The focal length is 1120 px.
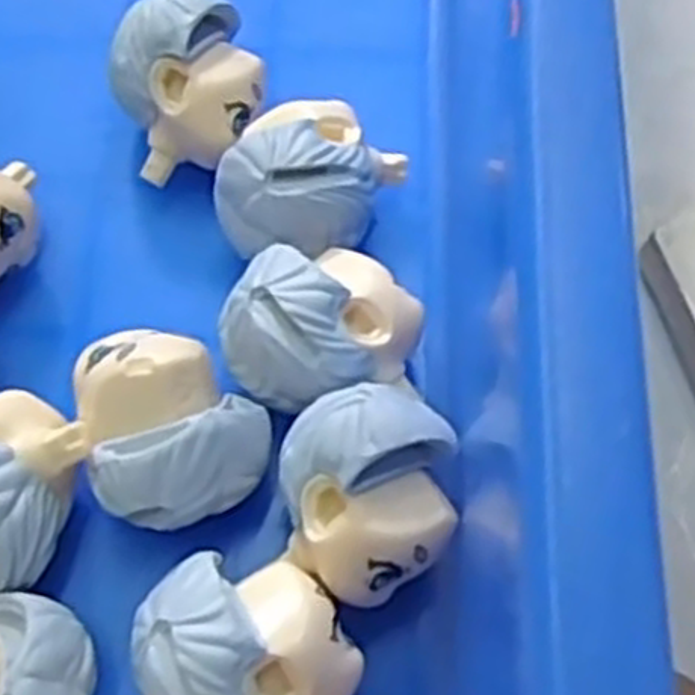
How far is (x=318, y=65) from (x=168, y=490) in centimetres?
8.7

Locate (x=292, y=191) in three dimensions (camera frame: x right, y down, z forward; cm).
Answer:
(-0.8, -2.2, 15.8)

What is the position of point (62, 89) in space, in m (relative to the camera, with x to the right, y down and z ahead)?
(-0.049, -0.044, 0.190)

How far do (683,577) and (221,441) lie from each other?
70mm

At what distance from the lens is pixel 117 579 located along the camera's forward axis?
151mm

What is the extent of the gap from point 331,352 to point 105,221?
0.177 feet

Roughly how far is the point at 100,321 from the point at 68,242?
0.015m

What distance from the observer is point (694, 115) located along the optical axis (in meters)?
0.195

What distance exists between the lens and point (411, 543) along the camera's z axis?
14.0cm

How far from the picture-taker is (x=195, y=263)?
0.580 feet

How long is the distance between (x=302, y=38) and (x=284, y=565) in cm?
9.7

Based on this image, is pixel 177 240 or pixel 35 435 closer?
pixel 35 435

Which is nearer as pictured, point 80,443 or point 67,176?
point 80,443

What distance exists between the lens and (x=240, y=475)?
14.6 centimetres

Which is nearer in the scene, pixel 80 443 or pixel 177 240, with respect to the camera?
pixel 80 443

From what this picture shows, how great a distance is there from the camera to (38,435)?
146mm

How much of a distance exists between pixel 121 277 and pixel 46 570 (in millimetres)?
50

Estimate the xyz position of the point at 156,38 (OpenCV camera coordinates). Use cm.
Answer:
(-2.9, -4.7, 16.7)

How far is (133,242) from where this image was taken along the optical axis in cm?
17.9

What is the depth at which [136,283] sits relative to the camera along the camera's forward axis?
6.93 inches

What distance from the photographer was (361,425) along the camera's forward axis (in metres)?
0.140
